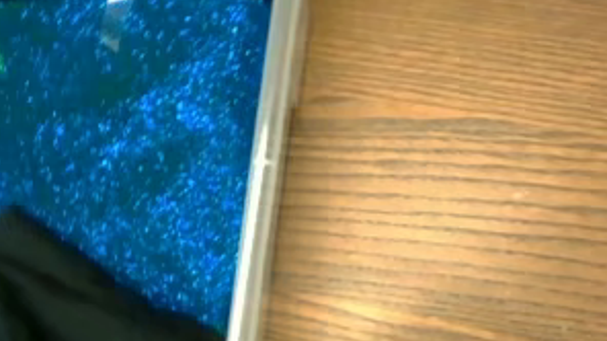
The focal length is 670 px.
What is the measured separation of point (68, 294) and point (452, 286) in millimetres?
207

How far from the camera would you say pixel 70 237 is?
355 mm

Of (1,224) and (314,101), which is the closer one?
(1,224)

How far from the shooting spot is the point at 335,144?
1.312 ft

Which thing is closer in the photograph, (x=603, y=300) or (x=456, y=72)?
(x=603, y=300)

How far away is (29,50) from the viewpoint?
36.6 cm

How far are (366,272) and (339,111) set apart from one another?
0.097 m

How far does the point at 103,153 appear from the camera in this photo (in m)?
0.355

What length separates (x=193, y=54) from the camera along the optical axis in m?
0.351

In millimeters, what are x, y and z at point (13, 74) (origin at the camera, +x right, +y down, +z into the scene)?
(-157, -51, 368)

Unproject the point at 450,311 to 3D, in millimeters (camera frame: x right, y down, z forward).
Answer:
(83, 80, 371)

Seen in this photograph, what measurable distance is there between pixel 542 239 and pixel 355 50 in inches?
6.19

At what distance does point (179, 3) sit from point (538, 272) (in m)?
0.245

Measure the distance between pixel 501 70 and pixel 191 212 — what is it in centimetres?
20.0

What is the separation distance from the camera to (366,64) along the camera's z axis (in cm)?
40.8

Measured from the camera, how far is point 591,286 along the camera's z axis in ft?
1.194

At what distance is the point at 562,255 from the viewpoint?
1.212 ft

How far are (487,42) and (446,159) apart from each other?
0.076m

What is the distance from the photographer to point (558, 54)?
0.394 metres

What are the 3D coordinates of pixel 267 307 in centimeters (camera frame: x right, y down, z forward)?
(-2.0, 7.9, 38.3)

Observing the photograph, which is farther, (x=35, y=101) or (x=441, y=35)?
(x=441, y=35)
